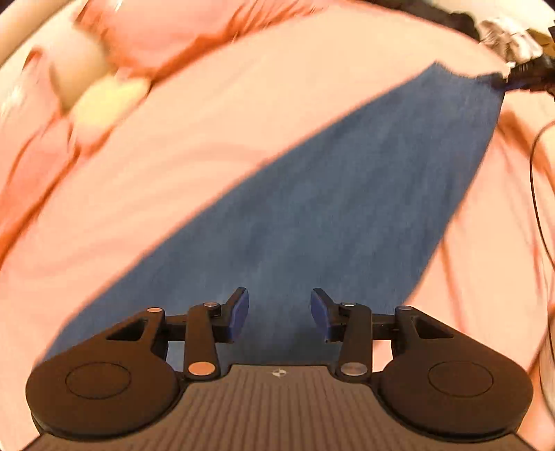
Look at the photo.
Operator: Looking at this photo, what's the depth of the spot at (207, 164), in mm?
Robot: 374 millimeters.
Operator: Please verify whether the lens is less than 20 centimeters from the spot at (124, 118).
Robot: No.
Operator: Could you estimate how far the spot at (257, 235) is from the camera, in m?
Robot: 0.306 meters.
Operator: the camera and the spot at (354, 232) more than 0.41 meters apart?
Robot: No.
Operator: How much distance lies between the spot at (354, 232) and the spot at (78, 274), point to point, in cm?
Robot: 45.7 centimeters.
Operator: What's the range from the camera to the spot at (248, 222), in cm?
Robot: 31.6 centimeters.
